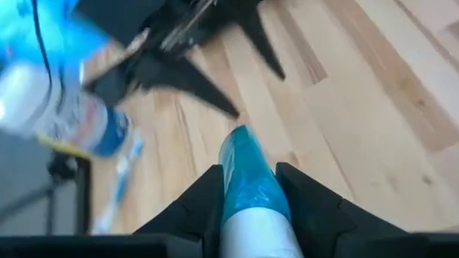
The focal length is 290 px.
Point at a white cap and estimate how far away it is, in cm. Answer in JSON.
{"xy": [261, 256], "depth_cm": 6.0}
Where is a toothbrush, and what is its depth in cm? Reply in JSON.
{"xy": [124, 168], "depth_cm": 53.6}
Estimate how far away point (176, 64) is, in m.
0.221
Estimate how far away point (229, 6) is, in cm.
18.9
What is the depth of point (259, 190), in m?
0.084
